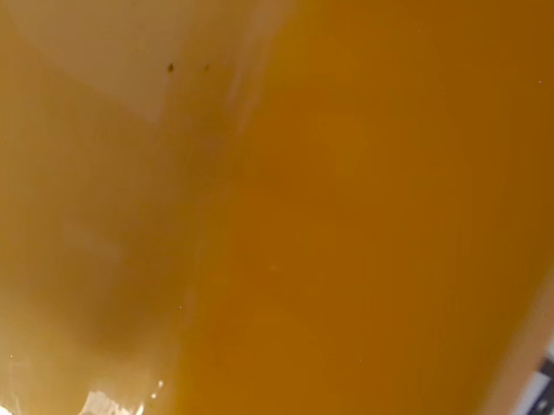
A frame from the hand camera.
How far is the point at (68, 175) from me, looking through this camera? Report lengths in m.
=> 0.112 meters.
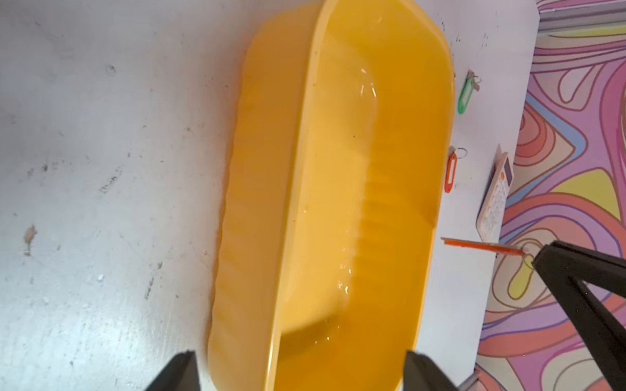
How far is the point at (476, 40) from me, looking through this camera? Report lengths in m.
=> 0.459 meters.
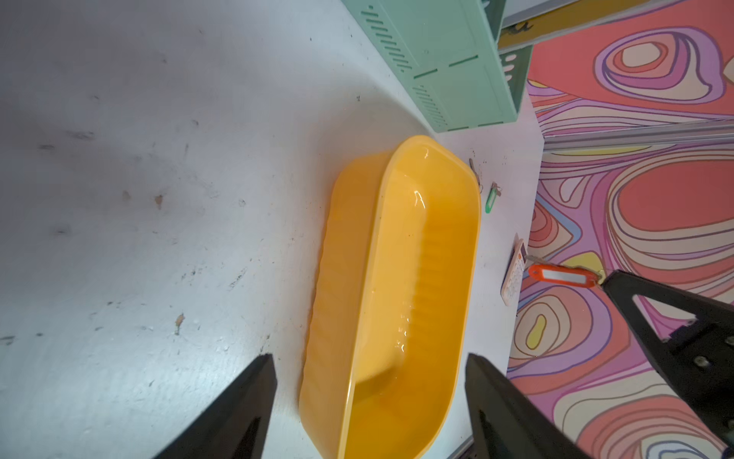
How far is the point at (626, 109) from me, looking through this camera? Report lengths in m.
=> 0.599 meters.
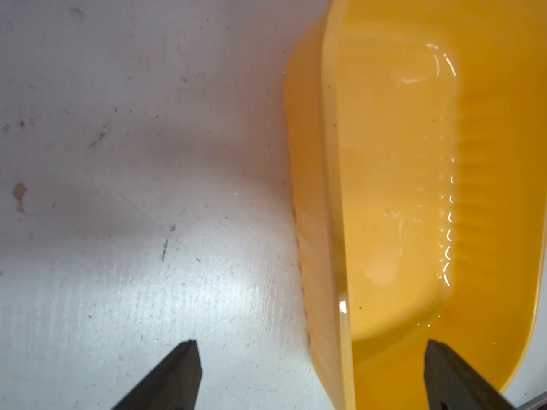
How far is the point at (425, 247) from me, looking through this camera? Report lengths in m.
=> 0.210 meters.
